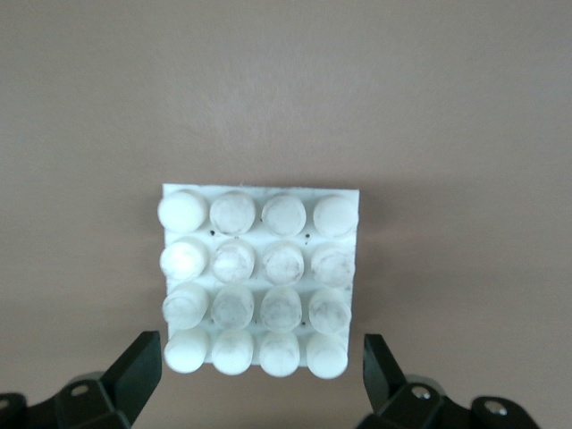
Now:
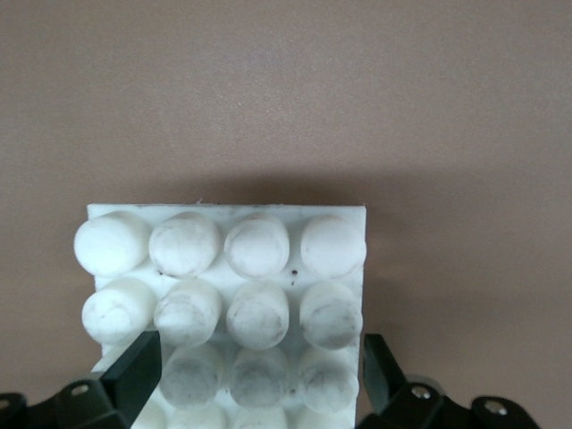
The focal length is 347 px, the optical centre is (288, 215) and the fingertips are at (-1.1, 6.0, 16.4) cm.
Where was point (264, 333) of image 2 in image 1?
[287, 274]
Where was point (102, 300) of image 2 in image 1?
[176, 249]
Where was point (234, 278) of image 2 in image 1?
[265, 238]
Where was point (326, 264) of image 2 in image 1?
[331, 227]
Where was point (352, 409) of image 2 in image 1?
[346, 331]
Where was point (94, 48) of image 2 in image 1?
[172, 75]
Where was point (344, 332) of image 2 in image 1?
[342, 275]
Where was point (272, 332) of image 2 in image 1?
[292, 273]
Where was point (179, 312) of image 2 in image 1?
[229, 258]
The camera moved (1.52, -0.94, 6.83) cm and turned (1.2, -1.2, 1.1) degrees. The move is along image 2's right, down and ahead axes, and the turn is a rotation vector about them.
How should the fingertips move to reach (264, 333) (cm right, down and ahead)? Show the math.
Match in image 1: (287, 274)
Lens distortion: small
Corrected for the turn = (287, 274) rotated by (-1.2, 1.2, -1.1) degrees = (295, 281)
Disparity in y = 281 - 333 = -52 px
Pixels from centre = 281 - 215 = 66 px
Depth = (focal length * move down - pixels from centre * move ahead) / disparity = (347 * (-0.94) - 66 * 6.83) / (-52) = (-326.18 - 450.78) / (-52) = -776.96 / (-52) = 14.9 cm
Right of the camera = (x - centre x) * depth / focal length = (264 - 288) * 14.9 / 347 = -1.0 cm
Down from the camera = (y - centre y) * depth / focal length = (333 - 215) * 14.9 / 347 = 5.1 cm
Offset = (right, down, depth) - fingertips = (-1.0, 5.1, 14.9) - (-1.1, 6.0, 16.4) = (0.1, -0.9, -1.5) cm
Would closing now pinch that exact spot? maybe
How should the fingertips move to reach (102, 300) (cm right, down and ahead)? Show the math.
Match in image 1: (176, 249)
Lens distortion: small
Corrected for the turn = (176, 249) rotated by (-1.2, 1.2, -1.1) degrees = (184, 258)
Disparity in x = 184 - 102 = 82 px
Pixels from centre = 184 - 288 = -104 px
Depth = (focal length * move right - pixels from centre * move ahead) / disparity = (347 * 1.52 - (-104) * 6.83) / 82 = (527.44 - (-710.32)) / 82 = 1237.76 / 82 = 15.1 cm
Right of the camera = (x - centre x) * depth / focal length = (102 - 288) * 15.1 / 347 = -8.1 cm
Down from the camera = (y - centre y) * depth / focal length = (300 - 215) * 15.1 / 347 = 3.7 cm
Offset = (right, down, depth) - fingertips = (-8.1, 3.7, 15.1) - (-1.1, 6.0, 16.4) = (-7.0, -2.3, -1.3) cm
Would closing now pinch that exact spot? no
